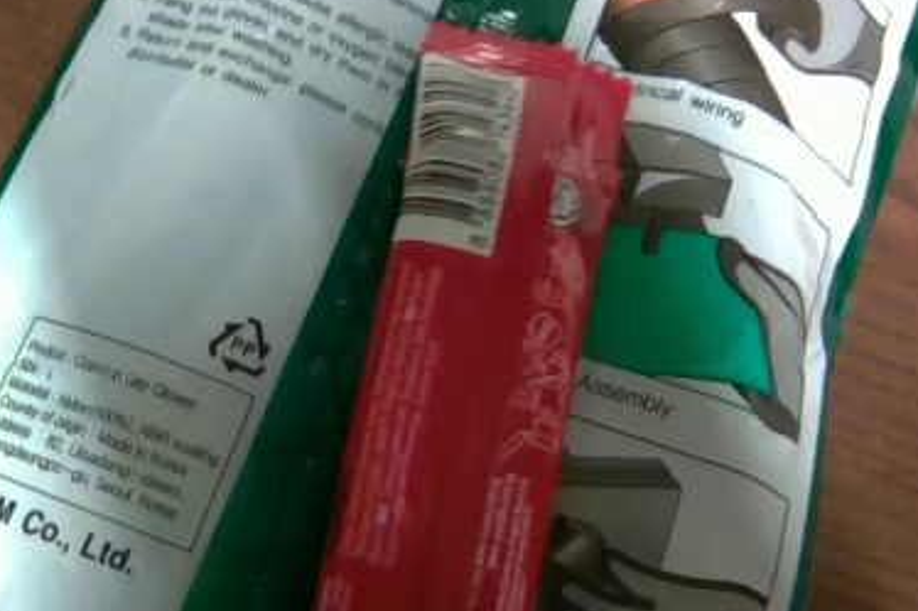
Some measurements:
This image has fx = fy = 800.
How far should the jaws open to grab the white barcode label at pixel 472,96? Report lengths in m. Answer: About 0.015 m.
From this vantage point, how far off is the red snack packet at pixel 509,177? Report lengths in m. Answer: 0.110 m, roughly.
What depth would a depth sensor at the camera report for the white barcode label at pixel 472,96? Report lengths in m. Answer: Its depth is about 0.116 m.
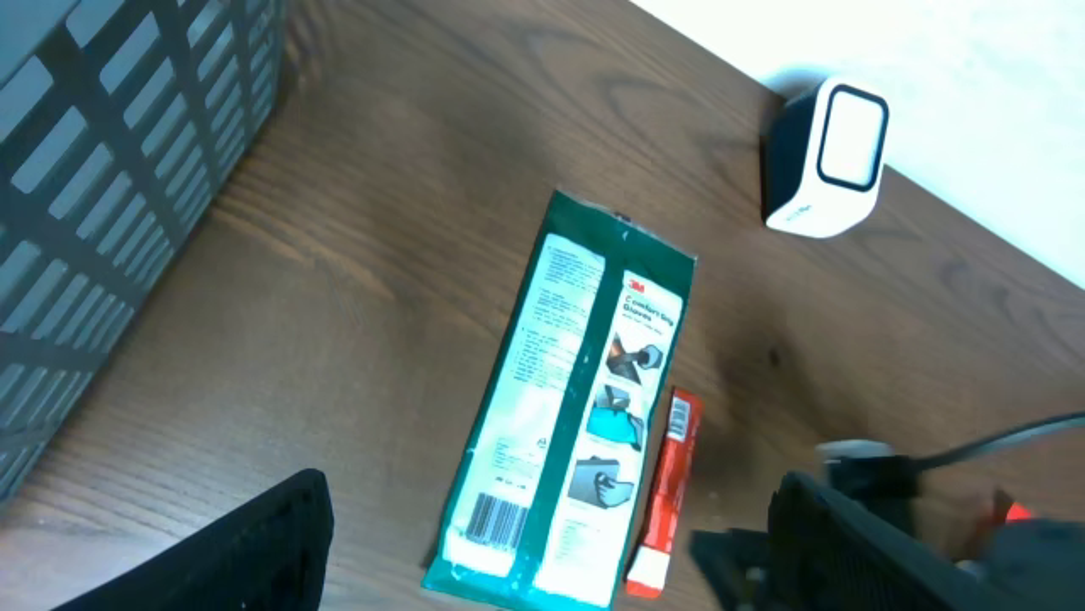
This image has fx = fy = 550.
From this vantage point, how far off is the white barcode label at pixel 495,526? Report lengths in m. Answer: 0.365 m, roughly.
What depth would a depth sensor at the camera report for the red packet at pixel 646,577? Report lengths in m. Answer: Its depth is about 0.407 m.
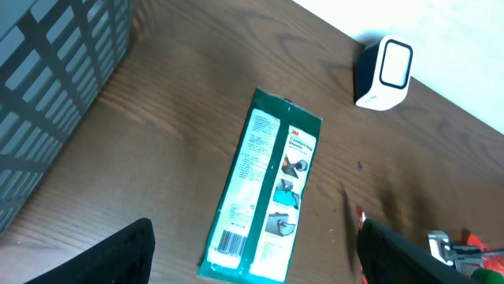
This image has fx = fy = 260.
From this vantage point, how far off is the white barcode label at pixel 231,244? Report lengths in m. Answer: 0.366 m, roughly.
